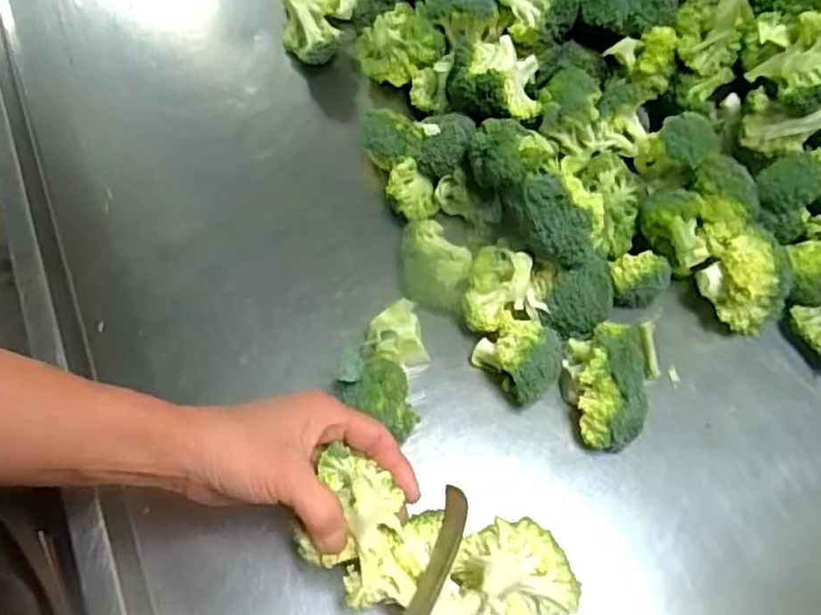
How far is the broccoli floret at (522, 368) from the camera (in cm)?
48.2
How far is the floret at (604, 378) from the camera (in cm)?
46.9
